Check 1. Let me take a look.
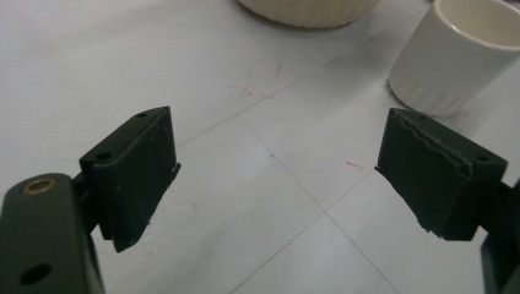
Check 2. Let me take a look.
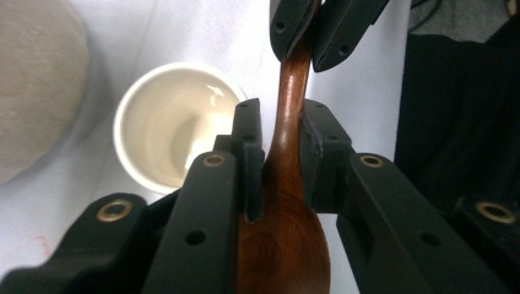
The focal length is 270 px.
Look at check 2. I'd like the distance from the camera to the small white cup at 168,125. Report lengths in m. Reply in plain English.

The small white cup at 168,125 lies at roughly 0.164 m from the camera.

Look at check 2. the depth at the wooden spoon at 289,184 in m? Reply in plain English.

The estimated depth of the wooden spoon at 289,184 from the camera is 0.089 m.

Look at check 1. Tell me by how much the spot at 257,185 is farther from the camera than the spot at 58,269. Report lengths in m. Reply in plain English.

Seen from the camera, the spot at 257,185 lies further off than the spot at 58,269 by about 0.124 m.

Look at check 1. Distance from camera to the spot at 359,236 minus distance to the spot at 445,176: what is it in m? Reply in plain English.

Along the optical axis, the spot at 359,236 is offset behind the spot at 445,176 by 0.088 m.

